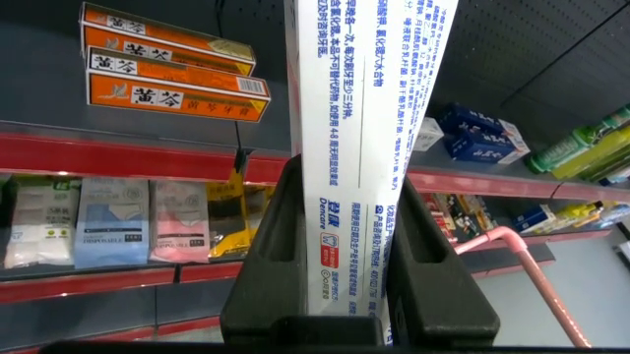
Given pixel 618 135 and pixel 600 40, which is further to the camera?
pixel 600 40

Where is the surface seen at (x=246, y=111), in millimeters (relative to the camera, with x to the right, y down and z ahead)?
(-82, -87, 405)

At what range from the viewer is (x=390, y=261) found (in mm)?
91

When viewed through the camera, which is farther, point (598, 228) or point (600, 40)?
point (598, 228)

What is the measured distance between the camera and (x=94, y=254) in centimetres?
59.8

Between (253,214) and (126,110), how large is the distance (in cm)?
46.6

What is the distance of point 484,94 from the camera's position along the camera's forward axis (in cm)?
93.1

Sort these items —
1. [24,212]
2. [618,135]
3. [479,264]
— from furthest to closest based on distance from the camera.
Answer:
[479,264] → [618,135] → [24,212]

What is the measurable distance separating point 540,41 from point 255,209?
0.86m

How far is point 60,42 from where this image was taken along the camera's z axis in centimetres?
35.8

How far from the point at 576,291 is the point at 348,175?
9.166 feet

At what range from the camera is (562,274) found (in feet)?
7.04

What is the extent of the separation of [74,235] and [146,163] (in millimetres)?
388

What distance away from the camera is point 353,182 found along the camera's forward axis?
0.08m

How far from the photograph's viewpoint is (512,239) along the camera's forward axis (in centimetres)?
68.7

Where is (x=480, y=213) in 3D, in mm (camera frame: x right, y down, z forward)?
(741, 143, 1409)

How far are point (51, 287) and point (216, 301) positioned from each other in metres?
0.53

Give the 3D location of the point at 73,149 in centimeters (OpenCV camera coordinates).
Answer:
(-22.8, -3.0, 30.9)

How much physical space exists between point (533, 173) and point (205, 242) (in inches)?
31.75

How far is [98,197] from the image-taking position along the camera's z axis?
0.64 m

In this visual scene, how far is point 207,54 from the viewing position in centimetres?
39.8

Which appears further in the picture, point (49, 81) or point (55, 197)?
point (55, 197)

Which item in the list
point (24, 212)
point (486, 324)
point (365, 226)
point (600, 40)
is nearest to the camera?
point (486, 324)
